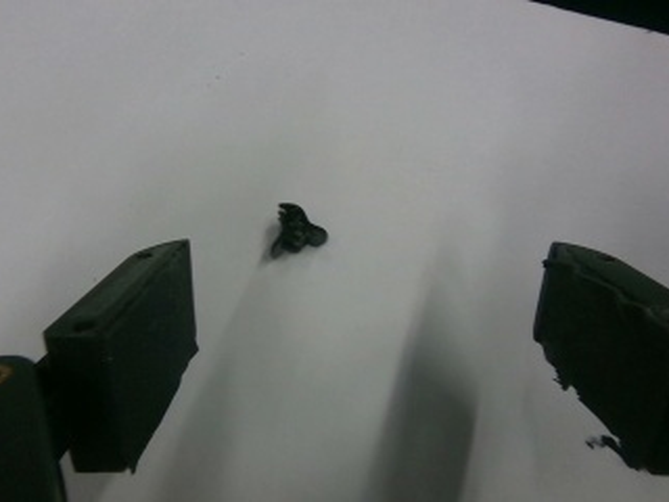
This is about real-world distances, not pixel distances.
pixel x=661, y=352–pixel x=28, y=222 distance: 156mm
greater camera distance (pixel x=624, y=233, pixel x=141, y=24): Pixel x=141, y=24
foreground pick, pixel x=214, y=473 vs pixel x=28, y=222: Pixel x=214, y=473
pixel x=310, y=398 depth: 118mm
dist pixel x=383, y=450 to pixel x=310, y=398: 22mm
pixel x=383, y=450 distance to camera: 113mm
pixel x=661, y=352 camera range: 68mm
